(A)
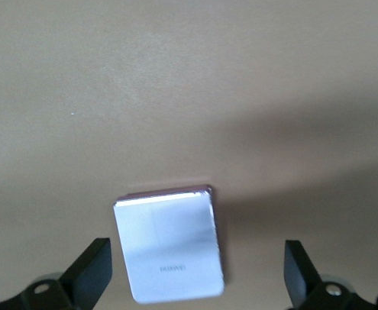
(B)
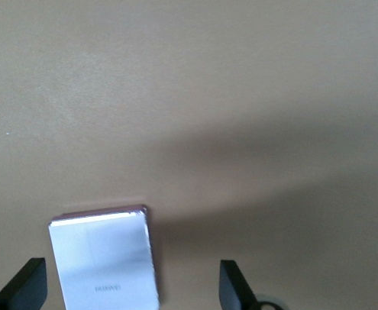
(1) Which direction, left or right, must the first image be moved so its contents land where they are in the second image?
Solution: left
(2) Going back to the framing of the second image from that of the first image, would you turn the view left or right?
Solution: right
